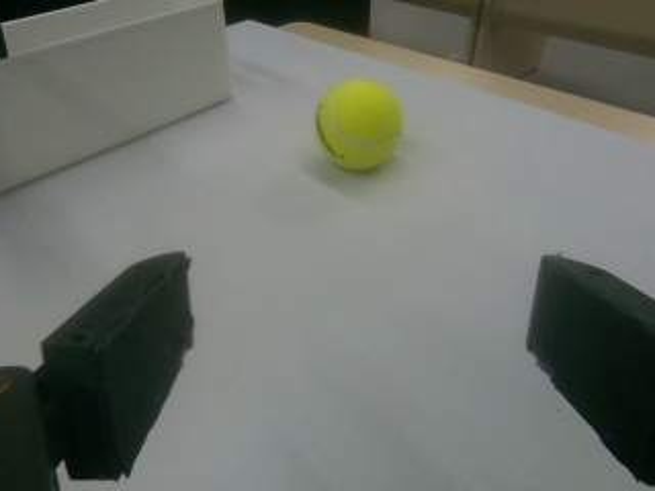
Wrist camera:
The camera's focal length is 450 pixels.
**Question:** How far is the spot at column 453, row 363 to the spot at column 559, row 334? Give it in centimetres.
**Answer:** Roughly 14.4 cm.

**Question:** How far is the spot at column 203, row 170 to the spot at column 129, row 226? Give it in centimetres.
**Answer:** Roughly 7.9 cm.

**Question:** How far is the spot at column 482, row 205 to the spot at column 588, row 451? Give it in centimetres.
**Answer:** Roughly 17.2 cm.

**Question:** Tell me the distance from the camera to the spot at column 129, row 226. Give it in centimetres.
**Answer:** Roughly 31.4 cm.

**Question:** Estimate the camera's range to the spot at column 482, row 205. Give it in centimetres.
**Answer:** Roughly 31.9 cm.

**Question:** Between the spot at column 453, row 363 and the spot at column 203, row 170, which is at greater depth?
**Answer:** The spot at column 203, row 170.

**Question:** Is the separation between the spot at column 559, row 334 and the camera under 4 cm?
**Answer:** Nope.

